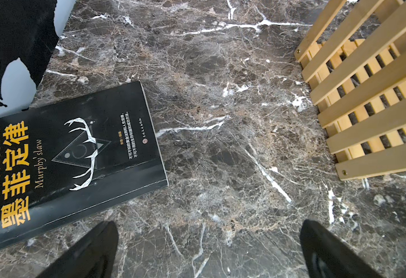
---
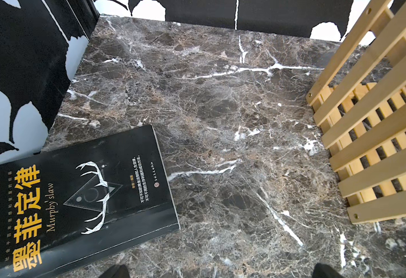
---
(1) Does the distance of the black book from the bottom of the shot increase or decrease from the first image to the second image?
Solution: Decrease
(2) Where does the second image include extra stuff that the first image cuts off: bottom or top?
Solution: Top
